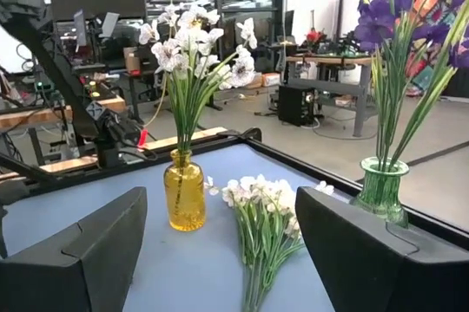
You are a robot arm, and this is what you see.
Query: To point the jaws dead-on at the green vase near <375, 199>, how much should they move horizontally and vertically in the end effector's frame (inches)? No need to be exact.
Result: 8 in to the right and 4 in down
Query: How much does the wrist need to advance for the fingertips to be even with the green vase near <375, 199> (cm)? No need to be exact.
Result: Approx. 20 cm
